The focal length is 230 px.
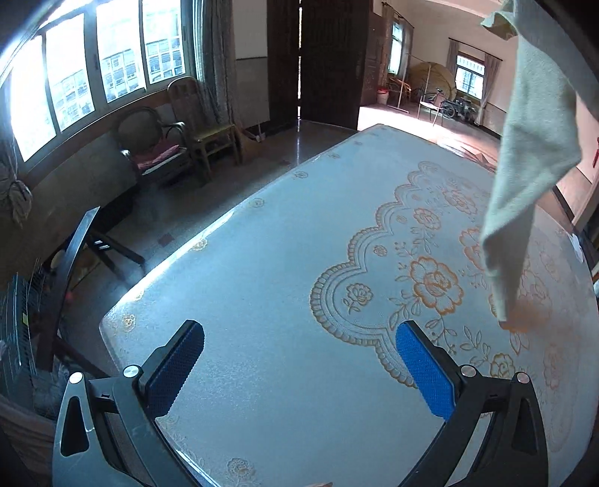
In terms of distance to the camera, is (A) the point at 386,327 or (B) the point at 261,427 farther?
(A) the point at 386,327

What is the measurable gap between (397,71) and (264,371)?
21.496 ft

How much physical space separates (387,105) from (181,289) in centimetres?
541.0

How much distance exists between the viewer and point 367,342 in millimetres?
227

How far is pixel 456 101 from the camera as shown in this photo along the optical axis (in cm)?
404.9

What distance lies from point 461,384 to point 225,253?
0.299 meters

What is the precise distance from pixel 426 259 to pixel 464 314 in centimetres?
9.9

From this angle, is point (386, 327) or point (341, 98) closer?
point (386, 327)

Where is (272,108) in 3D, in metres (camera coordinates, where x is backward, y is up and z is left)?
(-2.475, 1.828, 0.344)

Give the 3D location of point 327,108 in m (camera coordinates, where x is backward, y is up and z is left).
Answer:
(-2.700, 1.987, -0.372)

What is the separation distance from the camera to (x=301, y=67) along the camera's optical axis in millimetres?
2395

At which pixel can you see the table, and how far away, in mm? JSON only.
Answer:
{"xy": [262, 262], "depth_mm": 298}

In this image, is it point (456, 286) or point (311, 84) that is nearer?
point (456, 286)

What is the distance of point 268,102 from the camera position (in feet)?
7.771

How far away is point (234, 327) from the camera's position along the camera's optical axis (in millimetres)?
238

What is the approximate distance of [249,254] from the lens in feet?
1.003

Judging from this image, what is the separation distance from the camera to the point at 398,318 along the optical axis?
0.245m

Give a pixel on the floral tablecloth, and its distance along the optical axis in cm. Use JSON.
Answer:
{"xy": [434, 280], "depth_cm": 27.7}

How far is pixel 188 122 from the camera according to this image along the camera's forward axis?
5.617 feet
